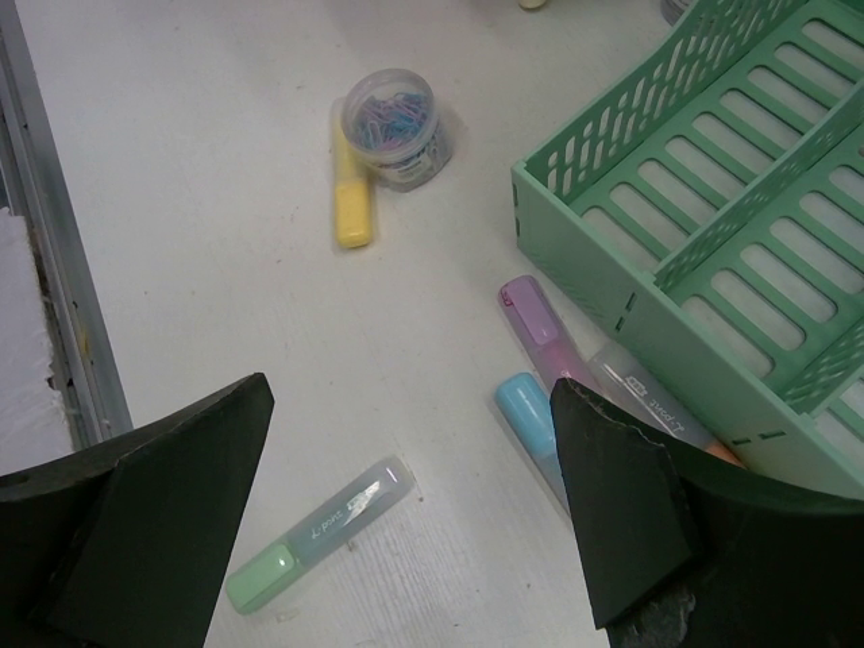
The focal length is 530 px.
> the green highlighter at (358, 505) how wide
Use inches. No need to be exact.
1 in
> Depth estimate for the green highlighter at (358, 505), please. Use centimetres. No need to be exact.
29 cm
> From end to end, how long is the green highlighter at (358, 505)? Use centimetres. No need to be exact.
12 cm
